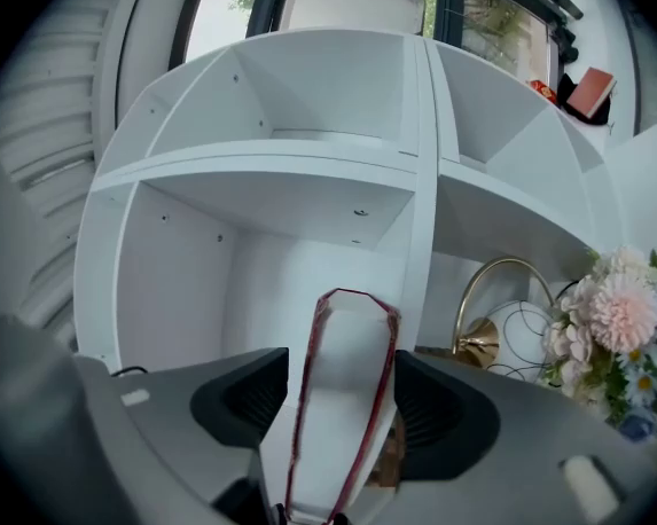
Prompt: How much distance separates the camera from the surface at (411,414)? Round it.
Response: about 0.06m

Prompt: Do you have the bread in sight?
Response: no

